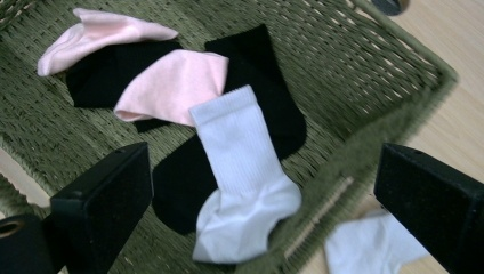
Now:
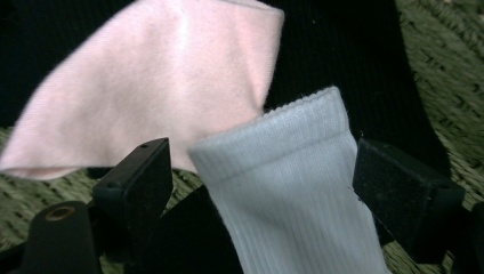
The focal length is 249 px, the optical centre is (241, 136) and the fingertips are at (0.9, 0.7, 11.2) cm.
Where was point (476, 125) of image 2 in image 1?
[316, 105]
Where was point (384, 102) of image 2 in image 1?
[273, 94]
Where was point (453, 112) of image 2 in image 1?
[305, 99]
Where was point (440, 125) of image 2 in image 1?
[300, 104]
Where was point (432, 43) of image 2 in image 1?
[293, 72]
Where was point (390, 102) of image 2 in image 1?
[276, 94]
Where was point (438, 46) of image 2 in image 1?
[296, 73]
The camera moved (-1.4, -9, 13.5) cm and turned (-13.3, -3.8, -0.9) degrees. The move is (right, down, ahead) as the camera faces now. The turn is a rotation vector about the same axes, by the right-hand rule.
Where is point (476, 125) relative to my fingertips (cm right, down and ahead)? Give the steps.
Match in image 1: (316, 105)
Lens distortion: small
Without the rotation = (316, 105) rotated by (13.3, 3.8, 0.9) degrees = (341, 43)
Disparity in x = 341 − 476 = -135 px
Pixels from centre = 341 − 241 = 100 px
Depth = (focal length × move right − pixels from centre × move ahead) ÷ disparity = (249 × (-1.4) − 100 × 13.5) ÷ (-135) = (-348.6 − 1350) ÷ (-135) = -1698.6 ÷ (-135) = 12.6 cm
Right of the camera = (x − centre x) × depth ÷ focal length = (476 − 241) × 12.6 ÷ 249 = 11.9 cm
Down from the camera = (y − centre y) × depth ÷ focal length = (125 − 136) × 12.6 ÷ 249 = -0.6 cm
From the fingertips = (right, down, depth) − fingertips = (11.9, -0.6, 12.6) − (0.9, 0.7, 11.2) = (11.0, -1.3, 1.4) cm
Would the fingertips close on that exact spot? no
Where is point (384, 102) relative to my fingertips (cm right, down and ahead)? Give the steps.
Match in image 1: (273, 94)
Lens distortion: small
Without the rotation = (273, 94) rotated by (13.3, 3.8, 0.9) degrees = (294, 31)
Disparity in x = 294 − 384 = -90 px
Pixels from centre = 294 − 241 = 53 px
Depth = (focal length × move right − pixels from centre × move ahead) ÷ disparity = (249 × (-1.4) − 53 × 13.5) ÷ (-90) = (-348.6 − 715.5) ÷ (-90) = -1064.1 ÷ (-90) = 11.8 cm
Right of the camera = (x − centre x) × depth ÷ focal length = (384 − 241) × 11.8 ÷ 249 = 6.8 cm
Down from the camera = (y − centre y) × depth ÷ focal length = (102 − 136) × 11.8 ÷ 249 = -1.6 cm
From the fingertips = (right, down, depth) − fingertips = (6.8, -1.6, 11.8) − (0.9, 0.7, 11.2) = (5.9, -2.3, 0.6) cm
Would the fingertips close on that exact spot? no
